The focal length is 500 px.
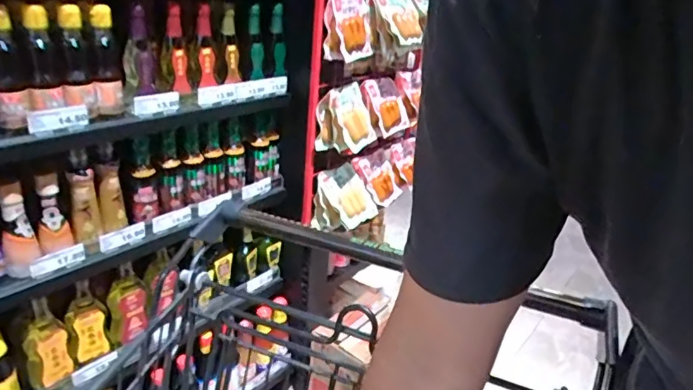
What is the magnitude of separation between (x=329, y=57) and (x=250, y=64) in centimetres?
17.2

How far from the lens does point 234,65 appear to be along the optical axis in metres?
1.043

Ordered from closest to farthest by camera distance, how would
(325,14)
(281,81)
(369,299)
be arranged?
(325,14), (281,81), (369,299)

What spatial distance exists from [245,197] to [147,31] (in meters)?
0.420

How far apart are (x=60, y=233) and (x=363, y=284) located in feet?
3.276

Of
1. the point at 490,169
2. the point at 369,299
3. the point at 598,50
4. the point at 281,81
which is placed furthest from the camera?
the point at 369,299

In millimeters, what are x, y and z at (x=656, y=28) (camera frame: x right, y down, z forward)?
(129, -69, 209)

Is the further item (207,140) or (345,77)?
(345,77)

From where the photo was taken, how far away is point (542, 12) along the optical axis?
0.734ft

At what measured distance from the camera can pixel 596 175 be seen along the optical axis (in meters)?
0.254

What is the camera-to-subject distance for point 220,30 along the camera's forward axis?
1000mm

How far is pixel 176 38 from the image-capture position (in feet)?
3.056

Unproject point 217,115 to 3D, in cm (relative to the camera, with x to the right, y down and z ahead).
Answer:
(-26.9, -16.5, 104.7)

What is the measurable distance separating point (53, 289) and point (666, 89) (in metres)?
0.962

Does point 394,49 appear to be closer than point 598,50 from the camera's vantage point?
No

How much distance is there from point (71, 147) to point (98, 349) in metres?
0.429

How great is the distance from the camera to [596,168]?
252 millimetres

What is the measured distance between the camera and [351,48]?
1.072m

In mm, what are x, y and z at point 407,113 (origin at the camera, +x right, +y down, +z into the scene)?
(164, -220, 1354)

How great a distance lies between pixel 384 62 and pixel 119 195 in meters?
0.706

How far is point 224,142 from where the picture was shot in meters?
1.105

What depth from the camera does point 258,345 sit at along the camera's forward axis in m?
1.354
